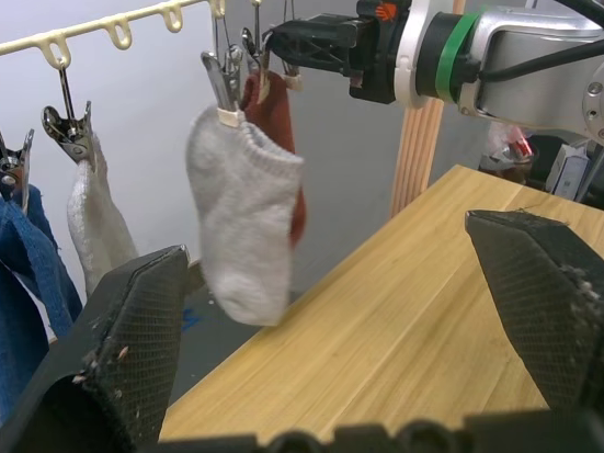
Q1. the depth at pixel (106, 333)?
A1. 0.065 m.

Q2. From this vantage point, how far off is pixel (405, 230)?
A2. 0.482 m.

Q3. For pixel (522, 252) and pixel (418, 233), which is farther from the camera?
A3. Pixel (418, 233).

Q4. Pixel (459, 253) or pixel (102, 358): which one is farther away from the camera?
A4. Pixel (459, 253).

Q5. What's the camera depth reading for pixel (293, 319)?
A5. 0.376 m.

